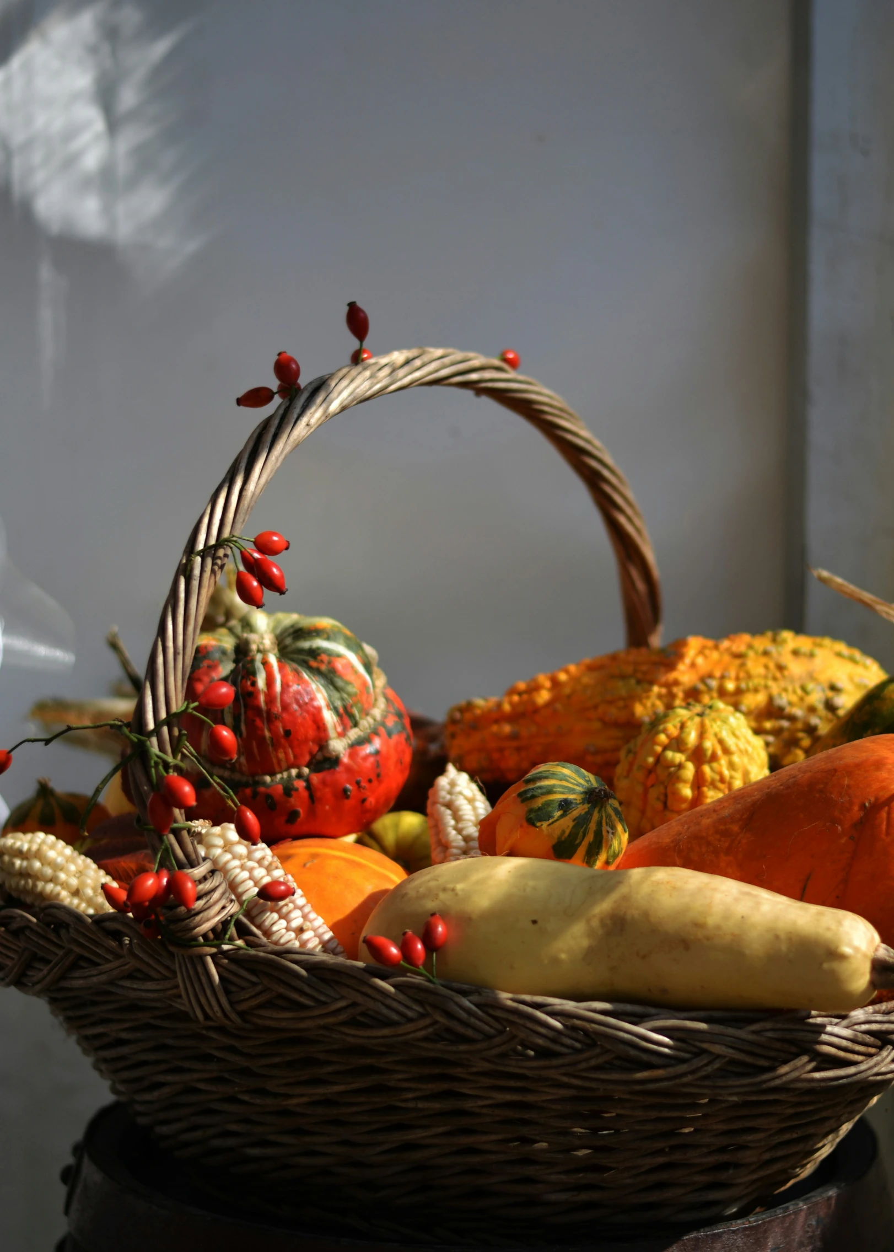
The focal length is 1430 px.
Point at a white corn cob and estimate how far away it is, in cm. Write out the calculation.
Position in the image: (253, 876)
Edges: (197, 825), (334, 955)
Span in the image = √((334 − 197)² + (955 − 825)²) = 189 px
Physical span ≈ 9.1 cm
Depth = focal length × physical span ÷ span in the image = 1430 × 9.1 ÷ 189 = 68.9 cm
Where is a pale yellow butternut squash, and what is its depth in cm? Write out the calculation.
Position in the image: (635, 935)
Edges: (376, 909), (890, 966)
Span in the image = √((890 − 376)² + (966 − 909)²) = 517 px
Physical span ≈ 23.5 cm
Depth = focal length × physical span ÷ span in the image = 1430 × 23.5 ÷ 517 = 65.0 cm
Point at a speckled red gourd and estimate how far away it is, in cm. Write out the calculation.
Position in the image: (300, 726)
Edges: (240, 621), (362, 829)
Span in the image = √((362 − 240)² + (829 − 621)²) = 241 px
Physical span ≈ 15.3 cm
Depth = focal length × physical span ÷ span in the image = 1430 × 15.3 ÷ 241 = 90.8 cm
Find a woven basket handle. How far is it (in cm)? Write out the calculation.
Position in the image: (314, 416)
Edges: (168, 592), (588, 431)
Span in the image = √((588 − 168)² + (592 − 431)²) = 450 px
Physical span ≈ 24.0 cm
Depth = focal length × physical span ÷ span in the image = 1430 × 24.0 ÷ 450 = 76.3 cm
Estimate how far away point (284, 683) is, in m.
0.895
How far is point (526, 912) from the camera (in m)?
0.658
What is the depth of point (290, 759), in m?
0.891
